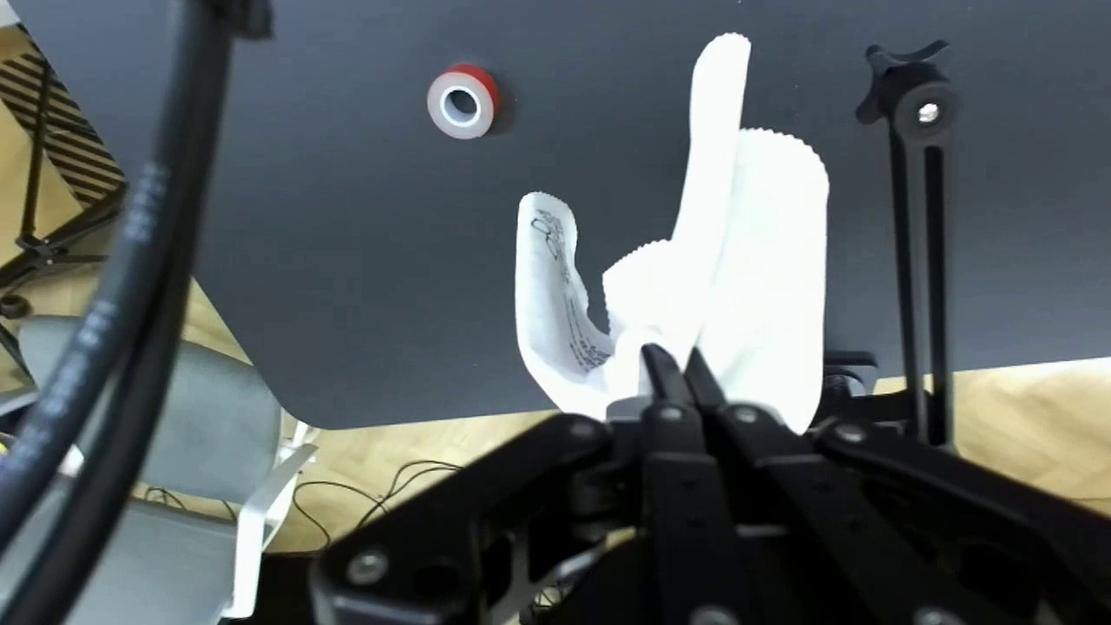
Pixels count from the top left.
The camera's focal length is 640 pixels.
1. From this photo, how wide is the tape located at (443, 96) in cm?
5.7
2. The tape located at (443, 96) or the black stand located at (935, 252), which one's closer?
black stand
